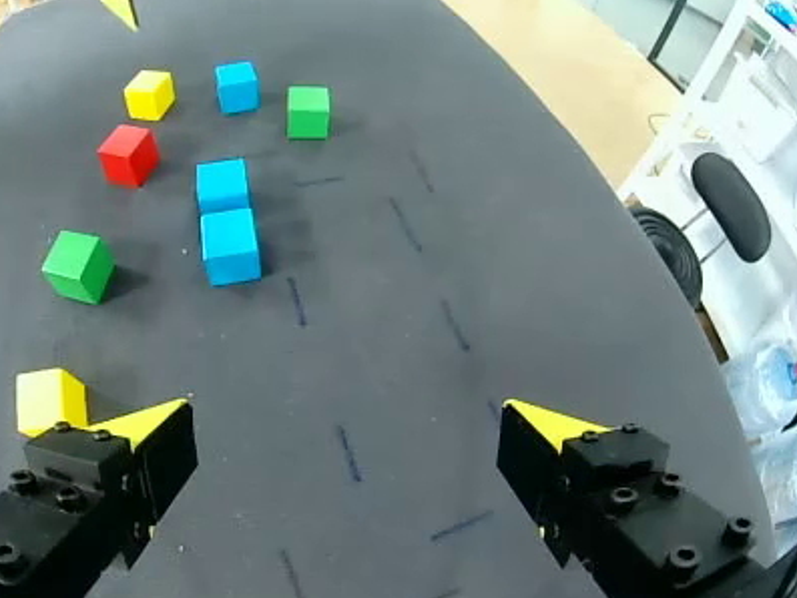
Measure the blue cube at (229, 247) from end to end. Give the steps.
True size ≈ 4.0 cm
Endpoints: (224, 211), (235, 282)
Size in pixels = √((235 − 224)² + (282 − 211)²) = 72 px
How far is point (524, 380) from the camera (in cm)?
22.8
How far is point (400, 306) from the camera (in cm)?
24.5
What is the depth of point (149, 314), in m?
0.219
